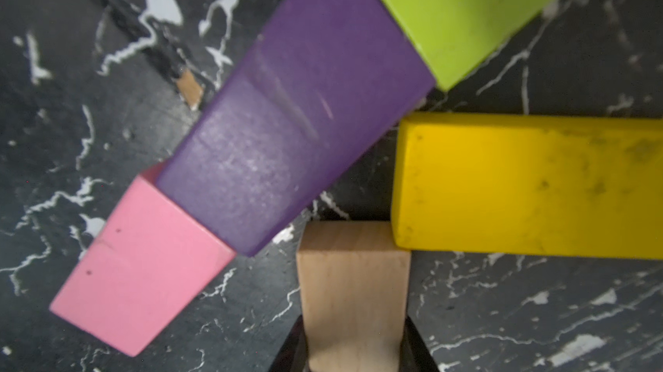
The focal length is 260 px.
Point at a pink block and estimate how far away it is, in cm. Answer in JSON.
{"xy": [142, 263], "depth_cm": 7.0}
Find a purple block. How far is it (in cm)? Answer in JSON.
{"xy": [302, 124], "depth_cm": 5.5}
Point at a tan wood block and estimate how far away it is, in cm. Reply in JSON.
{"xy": [354, 286], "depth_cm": 7.1}
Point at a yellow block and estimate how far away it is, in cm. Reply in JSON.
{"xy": [561, 185], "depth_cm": 5.8}
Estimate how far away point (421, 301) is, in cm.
9.2
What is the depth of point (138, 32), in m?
0.062
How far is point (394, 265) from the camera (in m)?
0.068
